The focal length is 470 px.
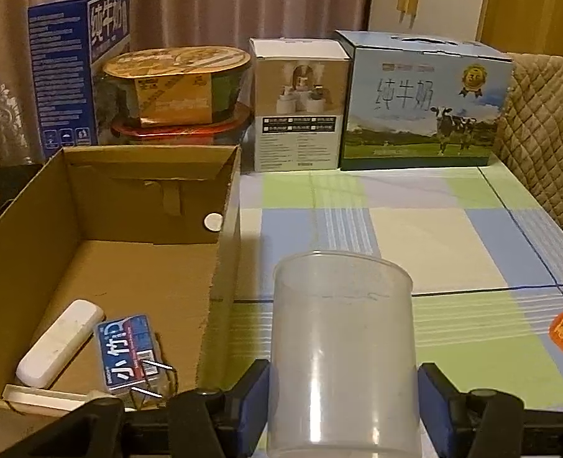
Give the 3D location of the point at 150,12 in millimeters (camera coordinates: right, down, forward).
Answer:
(-463, -731, 1409)

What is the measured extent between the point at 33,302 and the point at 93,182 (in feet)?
0.510

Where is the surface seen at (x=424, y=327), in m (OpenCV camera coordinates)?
(0.145, 0.101, 0.453)

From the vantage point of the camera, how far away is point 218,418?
101mm

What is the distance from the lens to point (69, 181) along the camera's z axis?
0.506 meters

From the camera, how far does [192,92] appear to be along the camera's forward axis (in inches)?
23.16

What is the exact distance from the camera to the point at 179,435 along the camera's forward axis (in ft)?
0.268

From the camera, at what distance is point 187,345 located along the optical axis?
0.425 meters

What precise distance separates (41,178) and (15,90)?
1408 millimetres

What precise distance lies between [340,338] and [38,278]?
1.339 ft

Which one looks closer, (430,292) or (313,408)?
(313,408)

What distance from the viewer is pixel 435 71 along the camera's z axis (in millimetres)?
641

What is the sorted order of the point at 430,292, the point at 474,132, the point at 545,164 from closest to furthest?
the point at 430,292, the point at 474,132, the point at 545,164

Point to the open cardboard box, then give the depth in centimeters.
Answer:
[219, 263], 33.8 centimeters

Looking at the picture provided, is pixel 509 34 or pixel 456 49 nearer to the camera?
pixel 456 49

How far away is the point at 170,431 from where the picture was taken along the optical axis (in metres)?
0.083

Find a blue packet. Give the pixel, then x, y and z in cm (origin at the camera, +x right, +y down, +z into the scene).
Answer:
(130, 353), at (-13.2, 10.4, 37.5)

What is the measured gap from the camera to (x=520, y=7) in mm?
730

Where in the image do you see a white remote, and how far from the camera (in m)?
(58,343), 0.396 m

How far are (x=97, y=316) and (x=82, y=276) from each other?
0.278 feet
